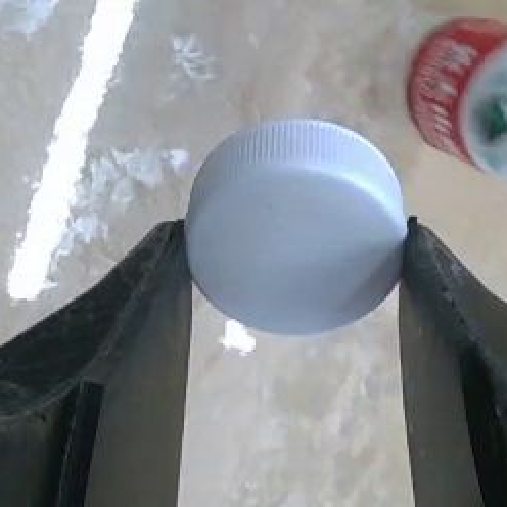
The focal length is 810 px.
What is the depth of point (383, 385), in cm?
45.3
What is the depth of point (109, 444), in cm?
7.5
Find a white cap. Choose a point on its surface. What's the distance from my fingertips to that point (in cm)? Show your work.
Where the fingertips would meet: pixel (296, 240), depth ≈ 14.9 cm
White cap: pixel (295, 232), depth ≈ 13.5 cm
Ahead = object depth - fingertip depth = 13.5 - 14.9 = -1.4 cm
Right of the fingertips ≈ 0.0 cm
Down from the fingertips ≈ -0.3 cm
Straight-line distance = √(ahead² + right² + down²) = √((-1.4)² + 0.0² + (-0.3)²) = 1.4 cm
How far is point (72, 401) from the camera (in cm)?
7.1
